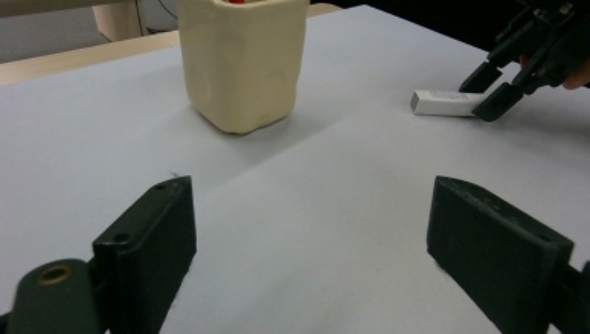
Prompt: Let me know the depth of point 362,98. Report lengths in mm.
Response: 373 mm

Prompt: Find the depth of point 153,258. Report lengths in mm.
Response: 70 mm

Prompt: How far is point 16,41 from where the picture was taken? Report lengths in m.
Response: 1.749 m

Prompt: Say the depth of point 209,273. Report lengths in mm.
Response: 194 mm

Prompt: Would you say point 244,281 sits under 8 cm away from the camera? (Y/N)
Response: N

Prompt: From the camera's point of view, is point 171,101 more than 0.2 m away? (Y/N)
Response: Y

